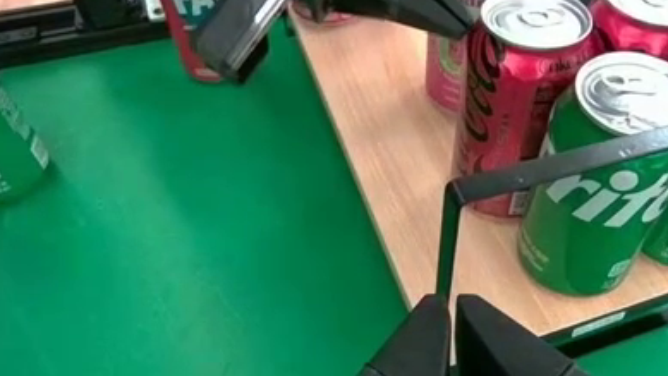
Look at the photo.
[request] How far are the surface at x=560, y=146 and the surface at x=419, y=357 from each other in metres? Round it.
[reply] 0.18 m
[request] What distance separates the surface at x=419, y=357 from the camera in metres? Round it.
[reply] 0.07 m
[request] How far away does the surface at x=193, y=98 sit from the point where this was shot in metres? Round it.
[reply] 0.51 m
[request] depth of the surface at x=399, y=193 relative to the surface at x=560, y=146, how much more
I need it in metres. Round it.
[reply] 0.13 m
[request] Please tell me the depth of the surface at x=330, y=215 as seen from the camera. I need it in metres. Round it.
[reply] 0.40 m
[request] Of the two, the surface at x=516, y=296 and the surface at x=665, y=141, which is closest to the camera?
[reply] the surface at x=665, y=141
